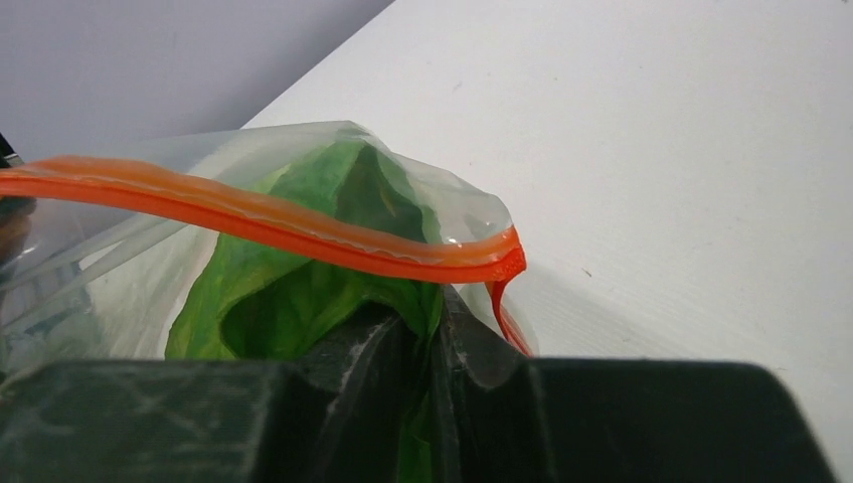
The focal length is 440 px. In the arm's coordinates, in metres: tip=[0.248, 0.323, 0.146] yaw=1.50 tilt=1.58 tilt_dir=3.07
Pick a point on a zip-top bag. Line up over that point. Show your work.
Zip-top bag: pixel (463, 206)
Going straight down, the gripper lands at: (504, 421)
Gap right in the picture ≈ -0.013 m
Gap up in the picture ≈ 0.175 m
Picture right, in the arm's axes = (cos(yaw), sin(yaw)) = (cos(1.50), sin(1.50)) = (0.071, 0.997)
Picture up, in the arm's axes = (-sin(yaw), cos(yaw)) = (-0.997, 0.071)
Move = gap right × picture right + gap up × picture up = -0.013 × (0.071, 0.997) + 0.175 × (-0.997, 0.071) = (-0.175, -0.001) m
Target = tip + move = (0.248, 0.323) + (-0.175, -0.001) = (0.073, 0.322) m
Length of the move = √((-0.175)² + (-0.001)²) = 0.175 m
Lined up to begin with (within 0.02 m)? 0.175 ≥ 0.02, so no
